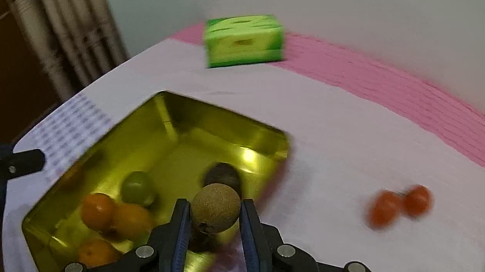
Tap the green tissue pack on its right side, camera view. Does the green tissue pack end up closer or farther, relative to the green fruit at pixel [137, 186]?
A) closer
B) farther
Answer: A)
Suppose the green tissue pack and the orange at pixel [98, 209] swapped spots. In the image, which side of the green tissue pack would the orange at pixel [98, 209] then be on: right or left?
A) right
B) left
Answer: A)
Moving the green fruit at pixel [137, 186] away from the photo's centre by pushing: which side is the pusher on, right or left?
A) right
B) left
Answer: A)
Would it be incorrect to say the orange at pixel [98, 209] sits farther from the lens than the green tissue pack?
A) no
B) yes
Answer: B)
